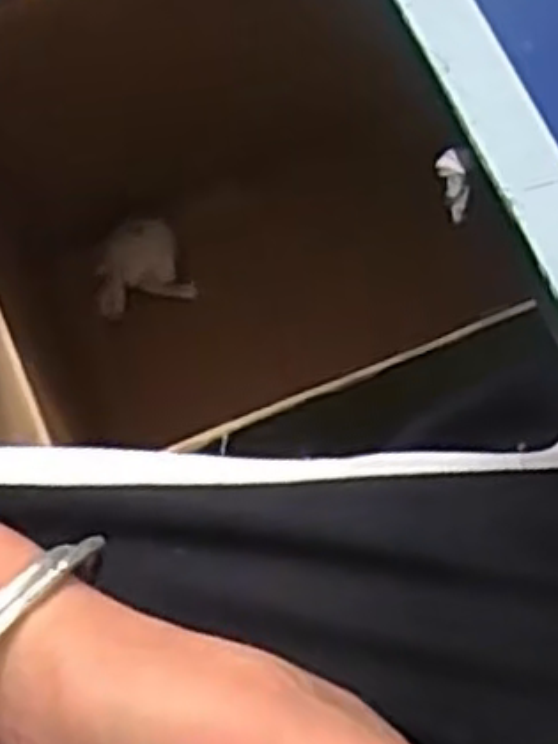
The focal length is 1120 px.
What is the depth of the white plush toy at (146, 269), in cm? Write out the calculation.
Endpoints: (96, 291), (197, 291)
Real size ≈ 7.8 cm
Size in the image = 197 − 96 = 101 px
Depth = focal length × real size ÷ size in the image = 1120 × 7.8 ÷ 101 = 86.5 cm
